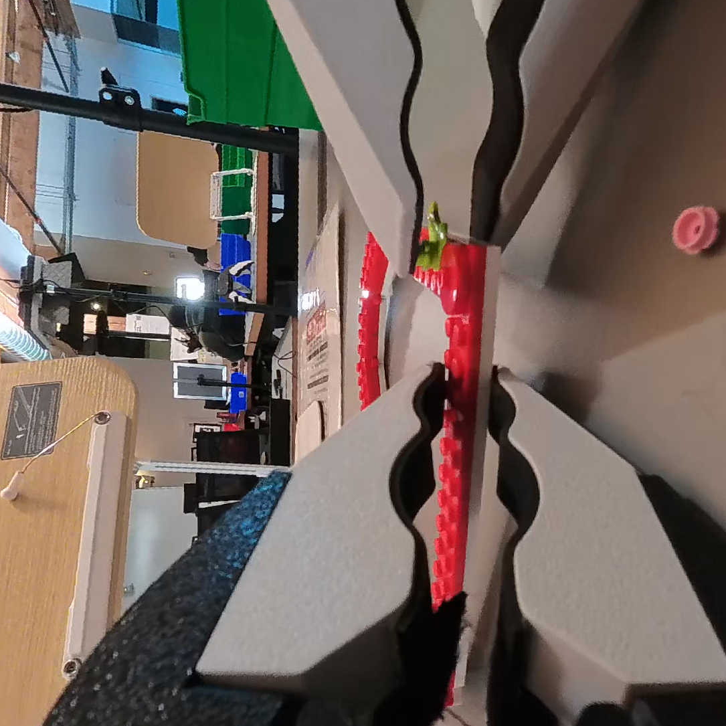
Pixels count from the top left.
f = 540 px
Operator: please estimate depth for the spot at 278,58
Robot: 39 cm
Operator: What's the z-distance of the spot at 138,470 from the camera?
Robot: 52 cm
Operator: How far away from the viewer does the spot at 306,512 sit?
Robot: 9 cm
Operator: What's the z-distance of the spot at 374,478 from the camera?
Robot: 9 cm
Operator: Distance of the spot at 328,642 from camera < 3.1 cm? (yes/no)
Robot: no
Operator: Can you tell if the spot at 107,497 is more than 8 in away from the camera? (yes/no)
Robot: yes
